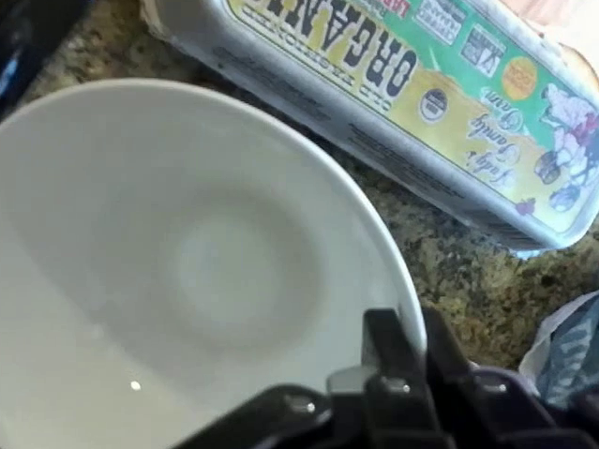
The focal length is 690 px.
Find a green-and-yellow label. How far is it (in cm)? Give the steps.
Pixel: (348, 1)
Endpoints: (387, 117), (467, 1)
Size in the image = sqrt((467 - 387)^2 + (117 - 1)^2) = 141 px
Real size ≈ 6.6 cm
Depth = focal length * real size / size in the image = 690 * 6.6 / 141 = 32.3 cm
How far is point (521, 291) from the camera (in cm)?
49.7
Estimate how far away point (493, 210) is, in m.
0.38
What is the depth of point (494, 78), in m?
0.35
